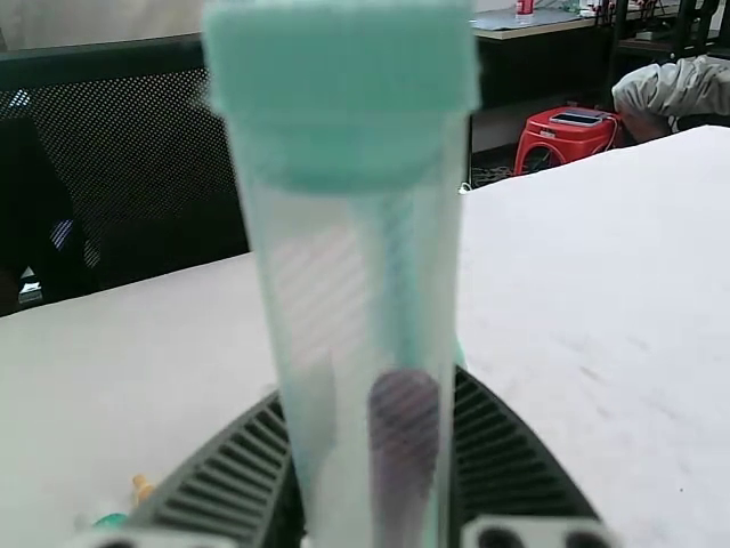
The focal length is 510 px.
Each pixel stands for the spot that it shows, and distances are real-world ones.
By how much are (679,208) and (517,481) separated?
1.456 feet

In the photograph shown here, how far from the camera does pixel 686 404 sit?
27.7 cm

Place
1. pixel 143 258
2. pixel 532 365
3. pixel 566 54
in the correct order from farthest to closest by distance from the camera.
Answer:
pixel 566 54, pixel 143 258, pixel 532 365

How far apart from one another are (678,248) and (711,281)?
5.0 cm

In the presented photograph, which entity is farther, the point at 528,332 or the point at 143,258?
the point at 143,258

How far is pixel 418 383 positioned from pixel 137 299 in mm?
364

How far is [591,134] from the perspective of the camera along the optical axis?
1.82 metres

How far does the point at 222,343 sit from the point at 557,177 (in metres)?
0.40

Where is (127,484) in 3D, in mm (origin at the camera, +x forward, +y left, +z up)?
(270, 125, -109)

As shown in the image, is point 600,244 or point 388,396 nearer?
point 388,396

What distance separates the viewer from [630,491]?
237 mm

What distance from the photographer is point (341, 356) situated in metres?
0.12

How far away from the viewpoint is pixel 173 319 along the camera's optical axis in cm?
40.1

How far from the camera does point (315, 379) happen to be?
0.418 feet

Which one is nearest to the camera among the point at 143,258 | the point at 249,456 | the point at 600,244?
the point at 249,456

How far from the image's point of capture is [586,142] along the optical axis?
1821 millimetres

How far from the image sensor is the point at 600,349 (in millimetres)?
320

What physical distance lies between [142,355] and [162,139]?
346mm

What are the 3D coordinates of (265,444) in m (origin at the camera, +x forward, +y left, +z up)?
(0.141, 0.028, -0.046)

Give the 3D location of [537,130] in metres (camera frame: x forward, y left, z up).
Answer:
(1.943, -0.644, 0.542)

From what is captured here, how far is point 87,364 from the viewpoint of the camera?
0.36m

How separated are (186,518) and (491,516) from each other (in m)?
0.07

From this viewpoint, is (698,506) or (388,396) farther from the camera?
(698,506)
